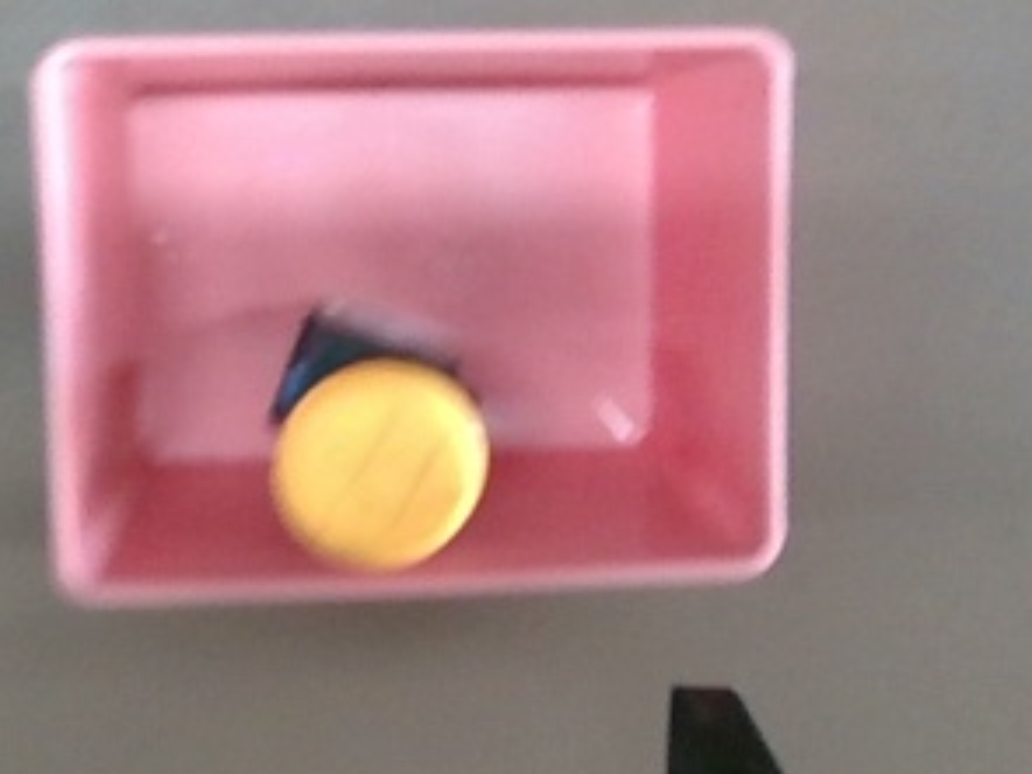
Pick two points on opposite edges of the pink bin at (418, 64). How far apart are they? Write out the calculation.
Real span ≈ 14.4 cm
Edges: (42, 322), (784, 309)
Span in pixels = √((784 - 42)² + (322 - 309)²) = 742 px
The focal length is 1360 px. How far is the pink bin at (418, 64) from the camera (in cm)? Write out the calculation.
Depth = focal length · real span / span in pixels = 1360 · 14.4 / 742 = 26.4 cm
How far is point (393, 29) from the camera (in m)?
0.326
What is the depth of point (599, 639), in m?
0.343
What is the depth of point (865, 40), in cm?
33.4
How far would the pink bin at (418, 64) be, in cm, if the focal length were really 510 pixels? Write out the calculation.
Depth = focal length · real span / span in pixels = 510 · 14.4 / 742 = 9.9 cm
